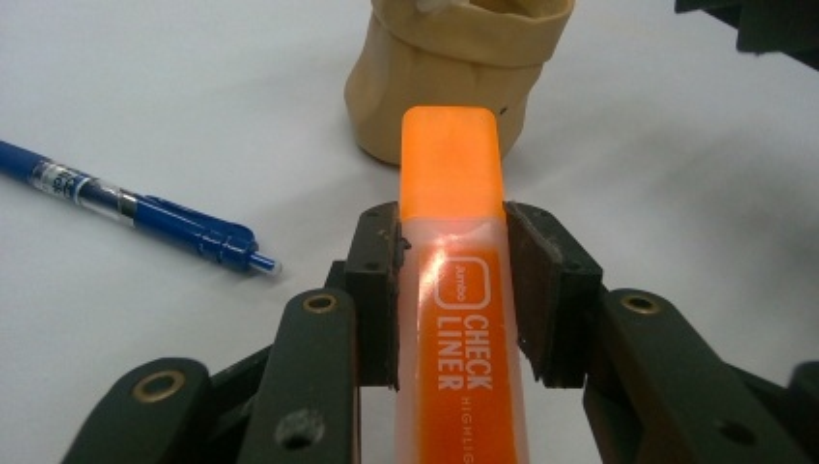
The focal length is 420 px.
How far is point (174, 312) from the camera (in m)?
0.137
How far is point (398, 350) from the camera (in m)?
0.079
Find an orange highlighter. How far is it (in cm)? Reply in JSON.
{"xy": [454, 252], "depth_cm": 8.4}
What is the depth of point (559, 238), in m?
0.079
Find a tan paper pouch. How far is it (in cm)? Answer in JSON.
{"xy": [454, 82], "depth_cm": 15.8}
